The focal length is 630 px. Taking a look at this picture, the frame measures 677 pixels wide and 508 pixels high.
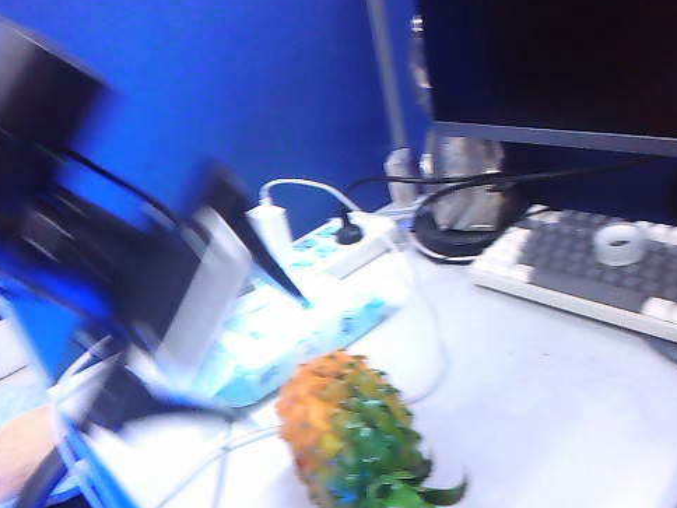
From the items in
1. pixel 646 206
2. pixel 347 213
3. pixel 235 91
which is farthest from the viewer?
pixel 347 213

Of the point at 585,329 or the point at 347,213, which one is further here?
the point at 347,213

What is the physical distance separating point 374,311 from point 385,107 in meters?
0.413

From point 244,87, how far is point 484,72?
326mm

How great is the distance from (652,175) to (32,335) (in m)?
0.718

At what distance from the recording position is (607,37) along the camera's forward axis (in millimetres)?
537

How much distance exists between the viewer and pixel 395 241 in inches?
35.19

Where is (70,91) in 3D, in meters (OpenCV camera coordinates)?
(-0.123, -0.075, 0.297)

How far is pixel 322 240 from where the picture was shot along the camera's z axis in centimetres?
87.0

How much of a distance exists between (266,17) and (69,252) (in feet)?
1.956

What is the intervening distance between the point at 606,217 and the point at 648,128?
18.9 centimetres

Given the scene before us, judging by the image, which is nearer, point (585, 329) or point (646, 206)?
point (585, 329)

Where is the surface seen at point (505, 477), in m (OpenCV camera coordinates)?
(0.131, 0.175, 0.493)

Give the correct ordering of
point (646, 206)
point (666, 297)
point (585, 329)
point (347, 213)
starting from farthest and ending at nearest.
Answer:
point (347, 213) → point (646, 206) → point (585, 329) → point (666, 297)

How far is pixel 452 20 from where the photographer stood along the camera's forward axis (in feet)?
2.101

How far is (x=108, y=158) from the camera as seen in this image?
730 mm

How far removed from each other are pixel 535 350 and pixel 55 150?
0.483m

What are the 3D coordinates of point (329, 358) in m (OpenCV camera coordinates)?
(-0.007, 0.084, 0.506)

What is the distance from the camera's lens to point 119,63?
0.717m

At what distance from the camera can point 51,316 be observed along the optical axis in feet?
2.387

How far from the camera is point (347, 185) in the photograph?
0.984 m

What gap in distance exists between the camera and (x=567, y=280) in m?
0.661

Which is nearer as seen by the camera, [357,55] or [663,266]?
[663,266]
